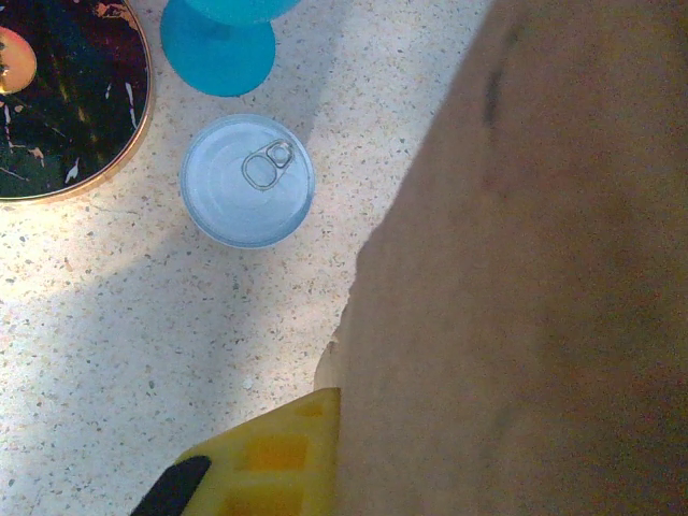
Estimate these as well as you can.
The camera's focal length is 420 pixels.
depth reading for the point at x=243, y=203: 235 mm
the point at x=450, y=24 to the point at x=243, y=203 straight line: 242 mm
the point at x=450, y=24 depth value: 342 mm
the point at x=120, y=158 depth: 249 mm
